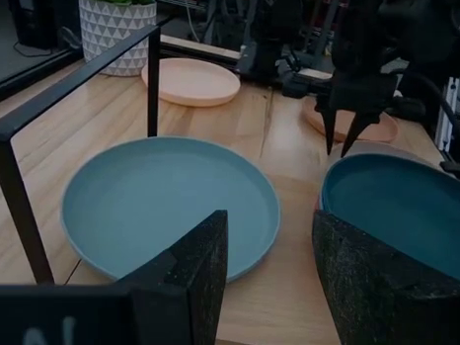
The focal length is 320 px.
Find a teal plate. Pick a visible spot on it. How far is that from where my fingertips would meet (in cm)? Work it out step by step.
Where the fingertips would meet: at (275, 228), depth ≈ 11.0 cm
Teal plate: at (155, 183), depth ≈ 31.1 cm
Forward = object depth − fingertip depth = 31.1 − 11.0 = 20.1 cm
Right of the fingertips ≈ -9.8 cm
Down from the fingertips ≈ -0.8 cm
Distance = √(forward² + right² + down²) = √(20.1² + (-9.8)² + (-0.8)²) = 22.4 cm
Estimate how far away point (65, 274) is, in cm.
26.7
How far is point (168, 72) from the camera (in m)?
0.624
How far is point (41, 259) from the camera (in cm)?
17.0
